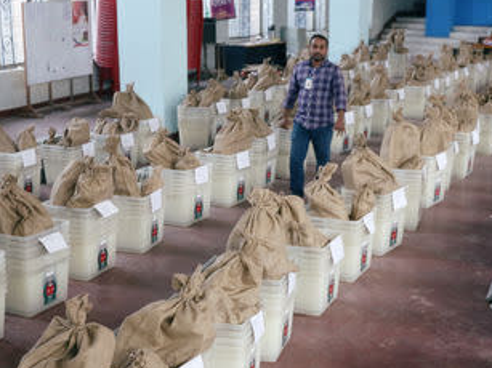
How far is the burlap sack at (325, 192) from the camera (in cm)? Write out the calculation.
Opposite edges: (328, 162), (342, 220)
True span ≈ 38.4 cm
Span in pixels = √((342 - 328)² + (220 - 162)²) = 60 px
Focal length ≈ 820 px
Distance from the camera = focal length × true span / span in pixels = 820 × 38.4 / 60 = 524.8 cm
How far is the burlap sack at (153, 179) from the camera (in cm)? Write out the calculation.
Opposite edges: (151, 167), (151, 193)
True span ≈ 19.0 cm
Span in pixels = 193 - 167 = 26 px
Distance from the camera = focal length × true span / span in pixels = 820 × 19.0 / 26 = 599.2 cm
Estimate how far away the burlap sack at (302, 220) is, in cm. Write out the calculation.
Opposite edges: (283, 194), (319, 247)
True span ≈ 37.3 cm
Span in pixels = √((319 - 283)² + (247 - 194)²) = 64 px
Distance from the camera = focal length × true span / span in pixels = 820 × 37.3 / 64 = 477.9 cm
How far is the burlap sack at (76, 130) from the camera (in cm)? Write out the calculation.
Opposite edges: (76, 117), (76, 147)
True span ≈ 26.7 cm
Span in pixels = 147 - 117 = 30 px
Distance from the camera = focal length × true span / span in pixels = 820 × 26.7 / 30 = 729.8 cm
